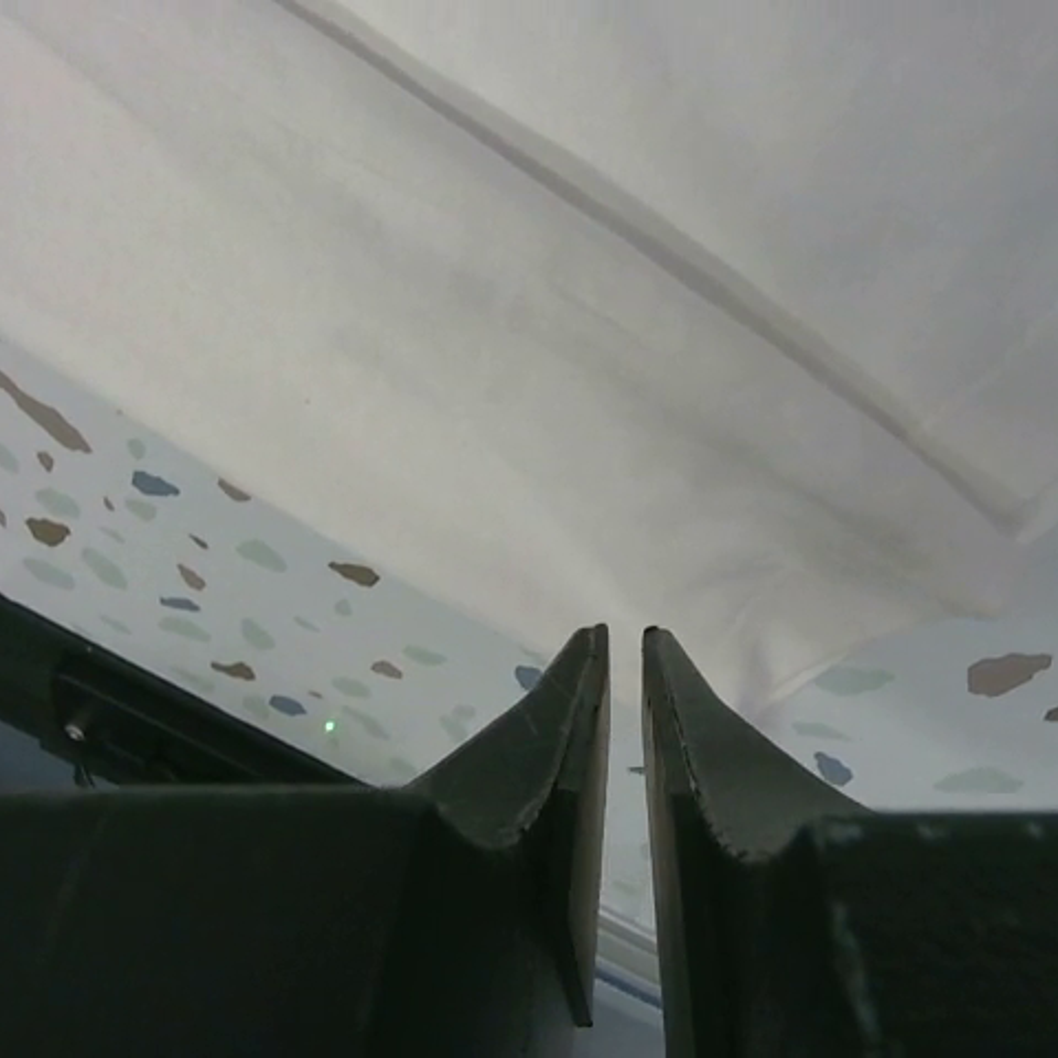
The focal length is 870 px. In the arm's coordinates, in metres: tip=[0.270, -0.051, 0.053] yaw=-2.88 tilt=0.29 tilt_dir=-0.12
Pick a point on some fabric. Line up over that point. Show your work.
Fabric: pixel (713, 320)
Where the gripper would land: (683, 479)
Offset right in the picture ≈ 0.004 m
Offset up in the picture ≈ 0.038 m
Picture right, in the arm's axes = (cos(yaw), sin(yaw)) = (cos(-2.88), sin(-2.88)) = (-0.966, -0.259)
Picture up, in the arm's axes = (-sin(yaw), cos(yaw)) = (0.259, -0.966)
Move = offset right · picture right + offset up · picture up = 0.004 · (-0.966, -0.259) + 0.038 · (0.259, -0.966) = (0.006, -0.038) m
Goal = tip + move = (0.270, -0.051) + (0.006, -0.038) = (0.276, -0.089) m
Distance to move = √(0.006² + (-0.038)²) = 0.038 m
Lined up already (within 0.02 m)? 0.038 ≥ 0.02, so no
